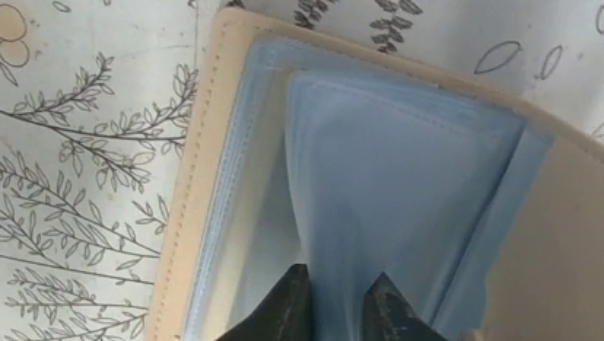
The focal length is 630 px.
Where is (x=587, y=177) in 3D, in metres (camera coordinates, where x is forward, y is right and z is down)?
(0.131, 0.061, 0.001)

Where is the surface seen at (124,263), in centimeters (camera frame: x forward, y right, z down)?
(19.0, -5.3, 2.8)

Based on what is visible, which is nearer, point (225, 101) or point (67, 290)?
point (225, 101)

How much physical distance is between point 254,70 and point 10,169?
0.079 meters

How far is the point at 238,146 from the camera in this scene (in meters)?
0.173

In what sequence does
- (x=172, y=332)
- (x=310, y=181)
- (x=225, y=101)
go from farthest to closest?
1. (x=172, y=332)
2. (x=225, y=101)
3. (x=310, y=181)

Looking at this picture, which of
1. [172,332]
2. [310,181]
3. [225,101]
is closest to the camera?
[310,181]

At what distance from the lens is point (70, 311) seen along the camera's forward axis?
198 millimetres

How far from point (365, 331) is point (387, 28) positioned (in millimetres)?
76

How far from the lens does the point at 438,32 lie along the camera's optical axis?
15.7 cm

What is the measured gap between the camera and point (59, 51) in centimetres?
17.4

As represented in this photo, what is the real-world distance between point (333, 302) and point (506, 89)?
69mm

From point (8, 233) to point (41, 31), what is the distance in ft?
0.205

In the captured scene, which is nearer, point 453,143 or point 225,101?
point 453,143

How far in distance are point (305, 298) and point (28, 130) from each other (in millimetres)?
104

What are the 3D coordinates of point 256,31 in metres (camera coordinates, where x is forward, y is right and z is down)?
(0.164, -0.011, -0.035)

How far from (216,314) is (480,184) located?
0.090m

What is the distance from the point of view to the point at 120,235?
187 millimetres

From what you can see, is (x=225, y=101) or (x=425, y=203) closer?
(x=425, y=203)

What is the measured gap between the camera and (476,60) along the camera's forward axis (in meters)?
0.157

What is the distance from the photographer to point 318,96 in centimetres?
14.4

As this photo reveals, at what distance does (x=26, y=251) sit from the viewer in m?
0.194

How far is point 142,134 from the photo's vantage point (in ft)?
0.581
